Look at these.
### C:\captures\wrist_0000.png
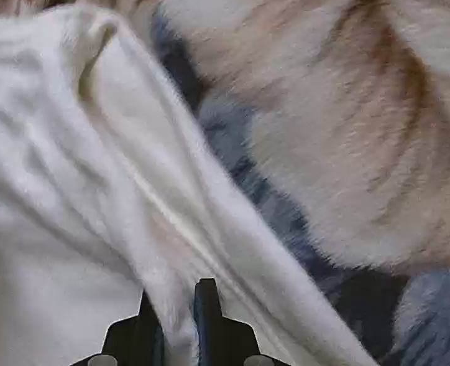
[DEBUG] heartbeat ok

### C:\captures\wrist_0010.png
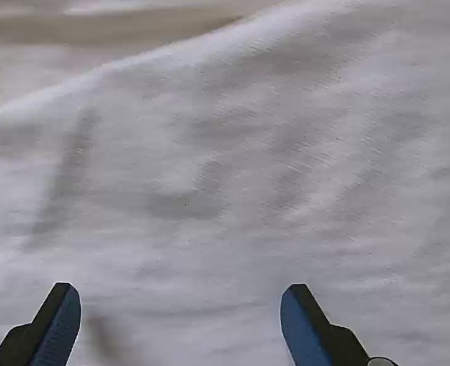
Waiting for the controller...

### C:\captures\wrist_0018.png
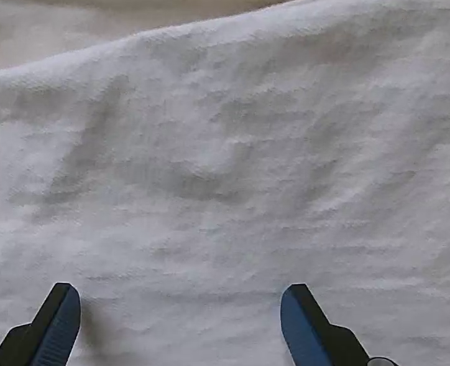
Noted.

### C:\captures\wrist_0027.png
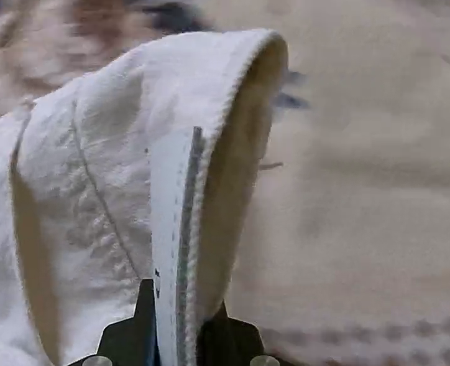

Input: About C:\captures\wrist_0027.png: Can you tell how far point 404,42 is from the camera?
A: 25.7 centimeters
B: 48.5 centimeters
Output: A
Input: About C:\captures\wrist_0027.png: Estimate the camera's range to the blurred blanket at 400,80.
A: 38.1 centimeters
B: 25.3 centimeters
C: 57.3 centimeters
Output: B
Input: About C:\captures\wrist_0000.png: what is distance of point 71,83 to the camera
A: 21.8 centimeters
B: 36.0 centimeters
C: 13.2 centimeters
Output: C
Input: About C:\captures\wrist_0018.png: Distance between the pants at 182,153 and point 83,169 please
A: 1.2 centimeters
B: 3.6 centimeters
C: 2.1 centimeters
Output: B
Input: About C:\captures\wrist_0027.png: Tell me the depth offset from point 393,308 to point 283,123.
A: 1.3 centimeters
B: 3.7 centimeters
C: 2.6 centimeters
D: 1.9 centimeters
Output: B
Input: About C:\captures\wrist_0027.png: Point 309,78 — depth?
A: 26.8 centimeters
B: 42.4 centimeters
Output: A
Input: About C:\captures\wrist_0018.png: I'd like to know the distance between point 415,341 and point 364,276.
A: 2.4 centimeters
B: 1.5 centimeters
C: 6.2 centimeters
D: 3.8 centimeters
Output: D
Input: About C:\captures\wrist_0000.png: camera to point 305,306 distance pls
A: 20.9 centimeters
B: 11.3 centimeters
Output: B
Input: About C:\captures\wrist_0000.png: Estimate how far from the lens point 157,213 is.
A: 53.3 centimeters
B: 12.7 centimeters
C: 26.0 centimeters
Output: B
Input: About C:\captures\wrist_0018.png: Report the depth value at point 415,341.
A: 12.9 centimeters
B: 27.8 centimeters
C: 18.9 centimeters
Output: A
